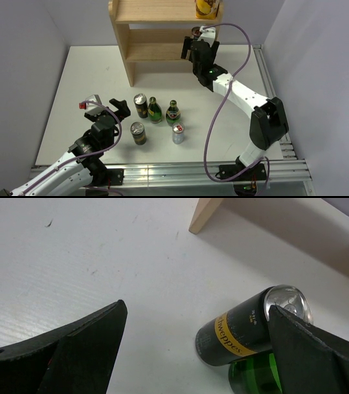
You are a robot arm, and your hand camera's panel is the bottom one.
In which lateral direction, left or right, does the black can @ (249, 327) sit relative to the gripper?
I'm going with right.
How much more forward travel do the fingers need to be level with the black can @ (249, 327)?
2.9 cm forward.
